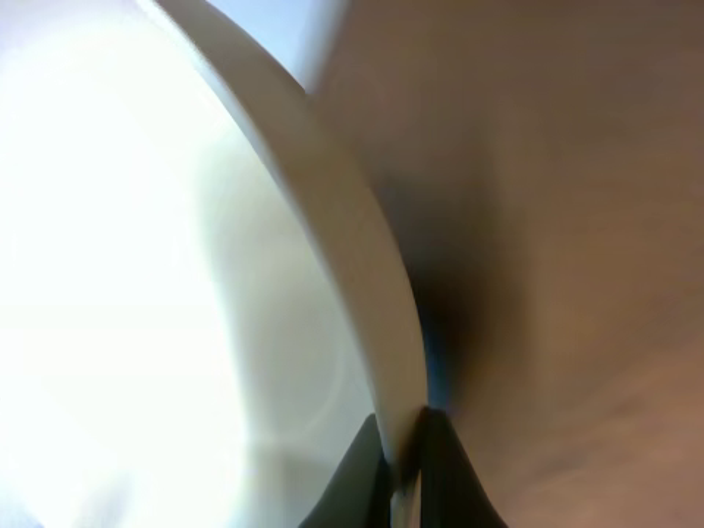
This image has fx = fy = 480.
**From where this photo was taken, how far away is the surface at column 65, row 446 in m?**
0.150 m or so.

**Checking: how far is the surface at column 263, row 412 from my camera right now in m?**
That's 0.138 m.

**The surface at column 65, row 446 is how far from the surface at column 263, row 412 in m?**
approx 0.063 m

**Which is nearer in depth, the surface at column 241, row 332 or the surface at column 503, row 213?**
The surface at column 241, row 332 is closest.

